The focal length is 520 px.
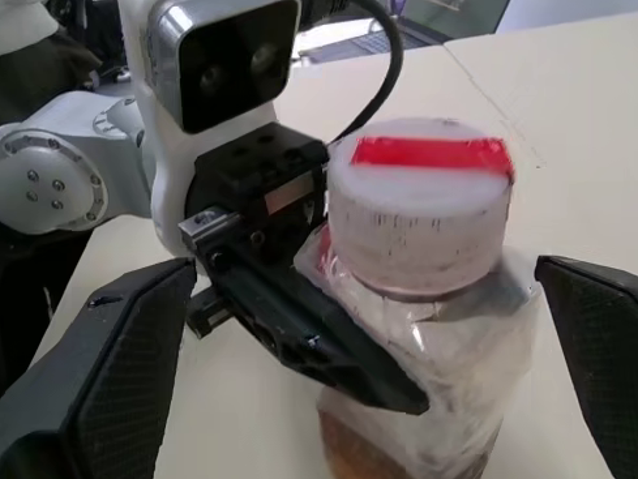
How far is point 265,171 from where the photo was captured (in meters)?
0.160

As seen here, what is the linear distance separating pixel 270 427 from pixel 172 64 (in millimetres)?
180

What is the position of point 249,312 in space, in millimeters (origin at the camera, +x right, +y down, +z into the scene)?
(-18, 19, 133)

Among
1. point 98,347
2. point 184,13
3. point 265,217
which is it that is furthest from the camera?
point 265,217

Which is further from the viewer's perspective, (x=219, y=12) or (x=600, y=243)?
(x=600, y=243)

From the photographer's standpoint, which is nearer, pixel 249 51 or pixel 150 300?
pixel 150 300

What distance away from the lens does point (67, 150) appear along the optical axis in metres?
0.234

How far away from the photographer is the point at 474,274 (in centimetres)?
10.2

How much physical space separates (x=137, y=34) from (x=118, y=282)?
0.264ft

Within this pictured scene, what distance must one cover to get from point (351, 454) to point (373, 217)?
0.332 ft

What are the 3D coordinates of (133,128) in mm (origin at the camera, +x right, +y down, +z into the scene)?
(-83, -49, 228)

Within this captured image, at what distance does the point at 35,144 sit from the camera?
0.761 ft

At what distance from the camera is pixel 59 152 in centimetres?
23.3

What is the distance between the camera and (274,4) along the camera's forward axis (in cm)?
13.5

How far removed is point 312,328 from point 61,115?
194 mm

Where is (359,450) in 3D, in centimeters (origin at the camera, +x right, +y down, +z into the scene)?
(1.2, 6.4, 15.7)

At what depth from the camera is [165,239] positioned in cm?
18.9

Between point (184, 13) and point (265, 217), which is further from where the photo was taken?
point (265, 217)

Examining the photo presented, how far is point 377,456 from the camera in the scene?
5.86 inches

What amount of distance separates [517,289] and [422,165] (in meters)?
0.035

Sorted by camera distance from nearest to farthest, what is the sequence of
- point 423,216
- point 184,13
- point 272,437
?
point 423,216 < point 184,13 < point 272,437

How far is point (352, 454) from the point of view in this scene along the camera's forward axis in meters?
0.165

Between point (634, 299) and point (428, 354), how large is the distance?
39mm
